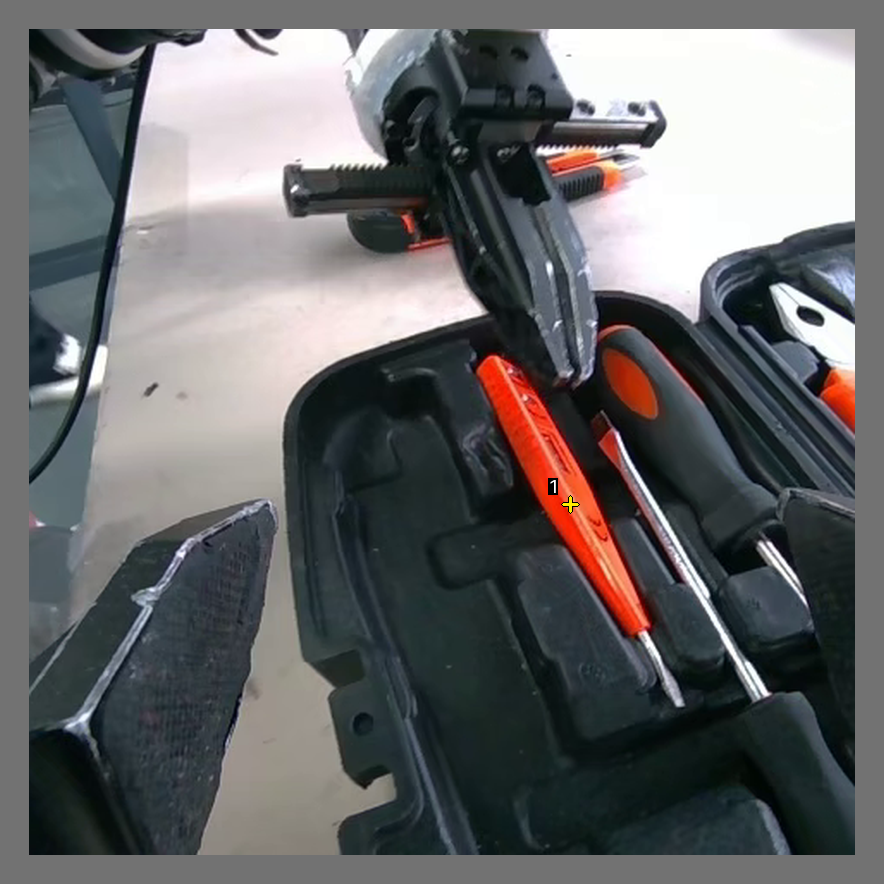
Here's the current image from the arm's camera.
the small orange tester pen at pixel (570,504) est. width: 1.3 cm
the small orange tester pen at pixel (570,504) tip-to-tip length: 11.8 cm
